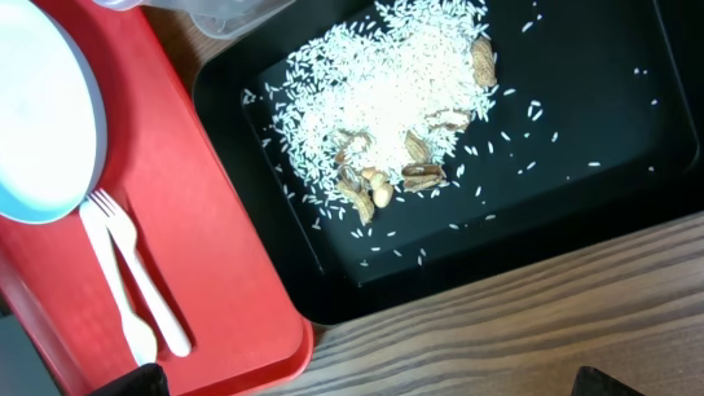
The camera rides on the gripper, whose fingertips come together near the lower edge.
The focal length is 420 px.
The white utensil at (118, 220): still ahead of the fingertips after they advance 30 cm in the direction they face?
No.
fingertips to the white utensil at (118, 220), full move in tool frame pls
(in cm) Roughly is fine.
Left 21 cm, down 7 cm, forward 25 cm.
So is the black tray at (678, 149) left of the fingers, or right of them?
Right.
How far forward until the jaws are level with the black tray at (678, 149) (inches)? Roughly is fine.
Approximately 6 in.
